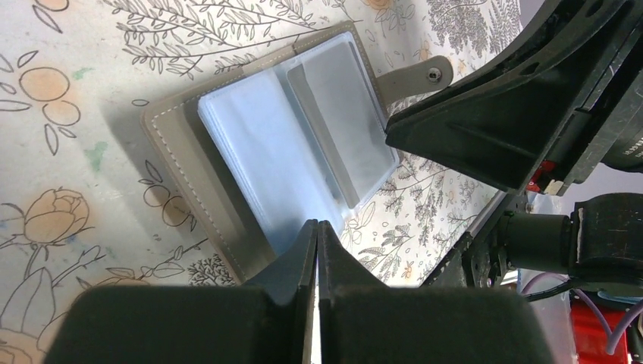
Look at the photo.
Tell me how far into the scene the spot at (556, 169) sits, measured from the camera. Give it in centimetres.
Its depth is about 17.4 cm.
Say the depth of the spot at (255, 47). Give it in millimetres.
Around 163 mm.
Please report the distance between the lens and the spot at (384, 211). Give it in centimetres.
Roughly 23.4 cm.
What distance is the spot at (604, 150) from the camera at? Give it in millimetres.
Estimated at 160 mm.
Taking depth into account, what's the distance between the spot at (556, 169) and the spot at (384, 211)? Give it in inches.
I'd say 4.1 in.
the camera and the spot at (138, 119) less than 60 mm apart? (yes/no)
No
